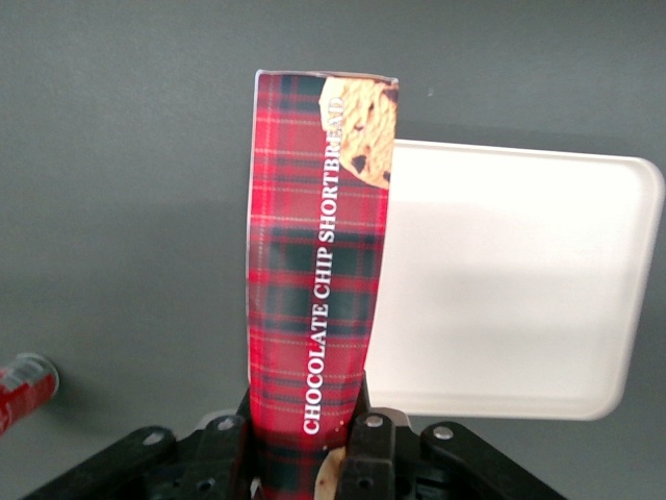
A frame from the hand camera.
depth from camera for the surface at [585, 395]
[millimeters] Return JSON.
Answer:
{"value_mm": 435}
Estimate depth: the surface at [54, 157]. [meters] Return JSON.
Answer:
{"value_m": 0.362}
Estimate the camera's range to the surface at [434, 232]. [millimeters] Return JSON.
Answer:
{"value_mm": 393}
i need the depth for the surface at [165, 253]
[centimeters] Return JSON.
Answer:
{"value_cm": 38.4}
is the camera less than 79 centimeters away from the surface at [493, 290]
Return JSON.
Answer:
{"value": true}
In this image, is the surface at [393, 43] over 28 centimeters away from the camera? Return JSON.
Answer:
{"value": true}
